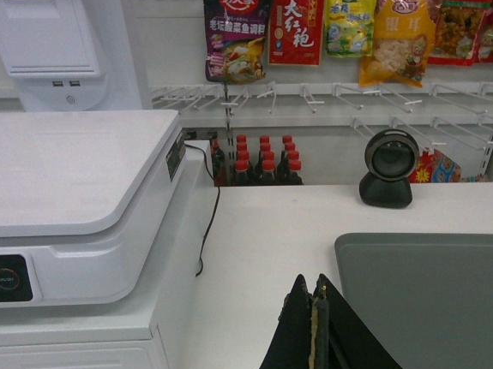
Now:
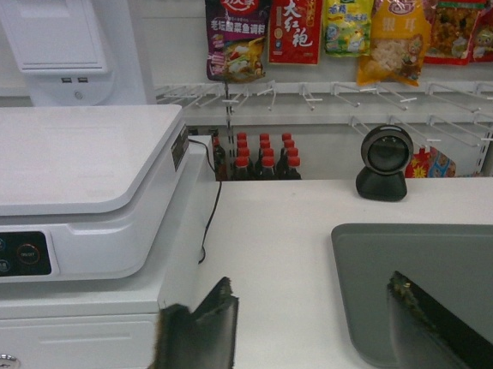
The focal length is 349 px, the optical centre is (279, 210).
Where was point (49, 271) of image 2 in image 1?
[30, 297]
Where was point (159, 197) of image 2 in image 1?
[152, 211]
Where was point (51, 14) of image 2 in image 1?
[41, 15]
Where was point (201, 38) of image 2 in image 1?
[200, 39]
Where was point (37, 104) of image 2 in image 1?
[27, 108]
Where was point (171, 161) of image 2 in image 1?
[165, 170]
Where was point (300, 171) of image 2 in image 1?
[301, 175]
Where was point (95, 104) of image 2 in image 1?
[88, 108]
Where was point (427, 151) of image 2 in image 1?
[430, 153]
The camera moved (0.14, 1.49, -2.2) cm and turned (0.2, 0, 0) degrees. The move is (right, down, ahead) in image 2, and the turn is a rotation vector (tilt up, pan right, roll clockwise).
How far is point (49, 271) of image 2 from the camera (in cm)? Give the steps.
Same point in image 1: (30, 297)
Lens distortion: small
Corrected for the turn = (30, 297) rotated by (-0.2, 0, 0) degrees = (30, 298)
Shift in y = 298 - 271 = 27 px
Pixels from centre = 298 - 210 = 88 px
Depth = (focal length * move down - pixels from centre * move ahead) / shift = (349 * 1.49 - 88 * (-2.2)) / 27 = (520.01 - (-193.6)) / 27 = 713.61 / 27 = 26.4 cm
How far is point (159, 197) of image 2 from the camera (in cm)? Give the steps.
Same point in image 1: (152, 211)
Lens distortion: small
Corrected for the turn = (152, 211) rotated by (-0.2, 0, 0) degrees = (152, 212)
Shift in y = 212 - 197 = 15 px
Pixels from centre = 212 - 210 = 2 px
Depth = (focal length * move down - pixels from centre * move ahead) / shift = (349 * 1.49 - 2 * (-2.2)) / 15 = (520.01 - (-4.4)) / 15 = 524.41 / 15 = 35.0 cm
